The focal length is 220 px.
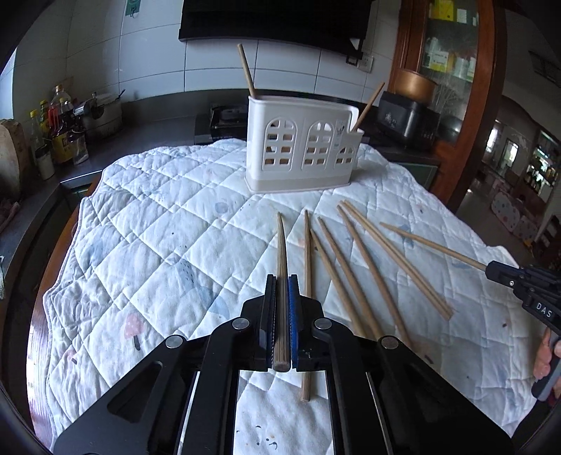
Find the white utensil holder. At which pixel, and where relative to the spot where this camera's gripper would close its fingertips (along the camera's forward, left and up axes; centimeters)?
(302, 147), offset (17.3, -2.8, 15.2)

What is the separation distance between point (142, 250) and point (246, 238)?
0.130m

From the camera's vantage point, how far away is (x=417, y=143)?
83.2 centimetres

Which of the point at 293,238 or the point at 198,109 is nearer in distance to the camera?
the point at 293,238

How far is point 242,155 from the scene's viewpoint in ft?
1.448

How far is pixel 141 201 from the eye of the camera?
0.288m

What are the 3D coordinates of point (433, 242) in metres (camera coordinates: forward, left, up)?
(0.284, -0.238, -0.026)

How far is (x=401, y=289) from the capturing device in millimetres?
219

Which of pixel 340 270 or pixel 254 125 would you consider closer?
pixel 340 270

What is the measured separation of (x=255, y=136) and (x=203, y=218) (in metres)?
0.133

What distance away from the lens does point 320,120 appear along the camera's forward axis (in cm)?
28.2

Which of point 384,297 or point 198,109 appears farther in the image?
point 198,109

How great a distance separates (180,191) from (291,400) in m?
0.318

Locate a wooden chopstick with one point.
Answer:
(281, 252)

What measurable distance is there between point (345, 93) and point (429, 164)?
0.613 m

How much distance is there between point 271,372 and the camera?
0.144m

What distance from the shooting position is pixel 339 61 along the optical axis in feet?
2.928

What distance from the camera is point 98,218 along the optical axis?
0.243 meters

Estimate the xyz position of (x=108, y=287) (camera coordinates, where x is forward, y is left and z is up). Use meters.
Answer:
(0.171, 0.190, -0.067)

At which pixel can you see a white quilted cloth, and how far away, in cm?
(158, 245), 22.8 cm
